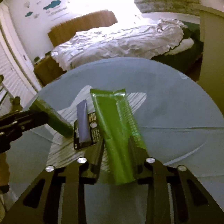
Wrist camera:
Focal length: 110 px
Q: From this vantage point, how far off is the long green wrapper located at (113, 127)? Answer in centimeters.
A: 13.9 cm
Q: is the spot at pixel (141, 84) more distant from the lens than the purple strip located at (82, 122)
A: yes
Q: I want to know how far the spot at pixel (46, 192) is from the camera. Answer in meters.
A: 0.041 m
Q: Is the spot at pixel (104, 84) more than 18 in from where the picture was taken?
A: no
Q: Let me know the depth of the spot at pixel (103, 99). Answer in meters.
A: 0.163 m
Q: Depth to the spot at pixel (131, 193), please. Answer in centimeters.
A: 9.7 cm
